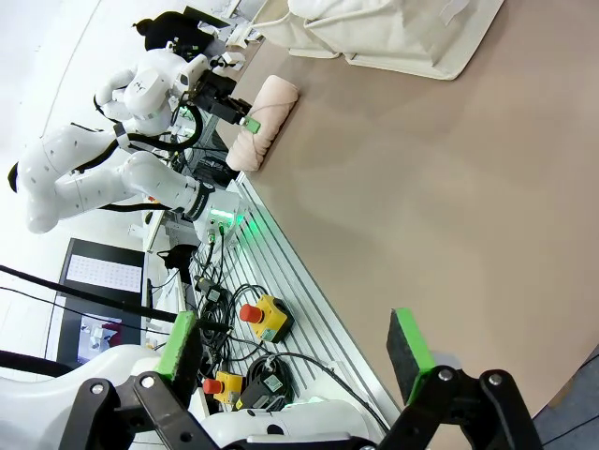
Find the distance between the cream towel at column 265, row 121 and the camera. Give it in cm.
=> 67.5 centimetres
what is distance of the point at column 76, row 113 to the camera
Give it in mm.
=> 4023 millimetres
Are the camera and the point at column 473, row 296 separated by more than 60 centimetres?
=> No
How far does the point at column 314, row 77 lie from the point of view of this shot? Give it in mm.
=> 671 millimetres
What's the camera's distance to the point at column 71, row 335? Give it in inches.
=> 36.3 inches
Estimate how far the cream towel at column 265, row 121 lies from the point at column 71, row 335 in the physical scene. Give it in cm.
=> 93.4 centimetres
